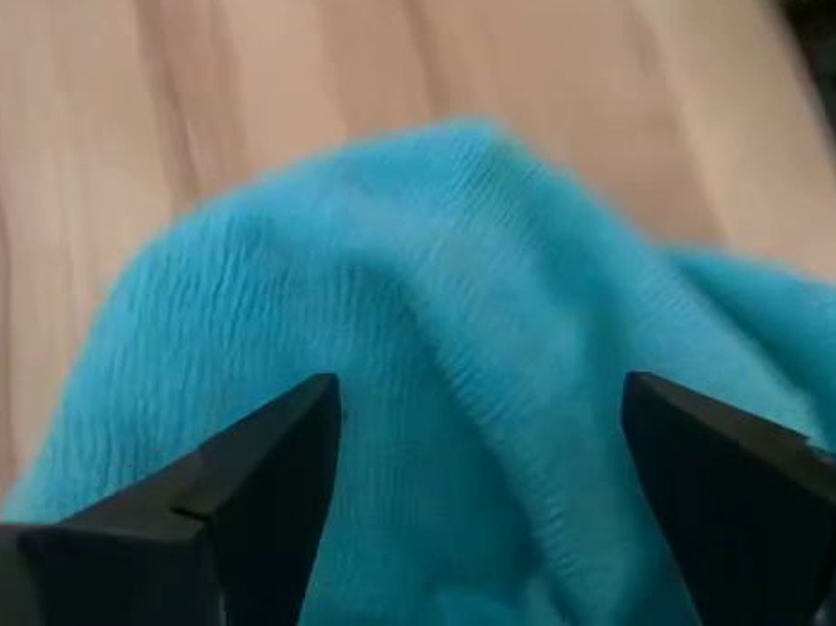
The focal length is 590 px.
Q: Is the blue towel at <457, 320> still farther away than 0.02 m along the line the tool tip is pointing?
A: no
